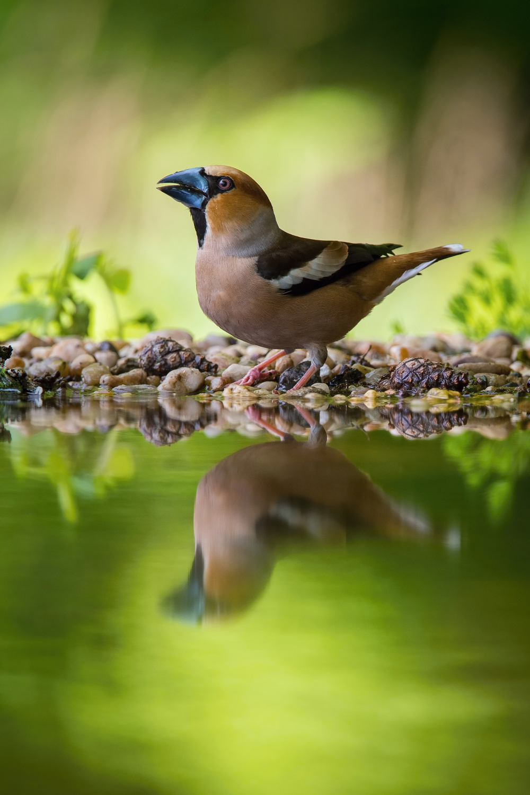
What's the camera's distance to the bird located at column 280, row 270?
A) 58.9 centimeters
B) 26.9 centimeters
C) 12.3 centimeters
A
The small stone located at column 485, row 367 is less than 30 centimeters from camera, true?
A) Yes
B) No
B
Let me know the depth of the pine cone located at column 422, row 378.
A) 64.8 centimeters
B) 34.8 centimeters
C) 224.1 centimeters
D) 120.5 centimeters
A
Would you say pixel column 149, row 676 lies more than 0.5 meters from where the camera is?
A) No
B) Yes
A
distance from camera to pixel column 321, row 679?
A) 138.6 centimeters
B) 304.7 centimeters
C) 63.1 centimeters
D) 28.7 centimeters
D
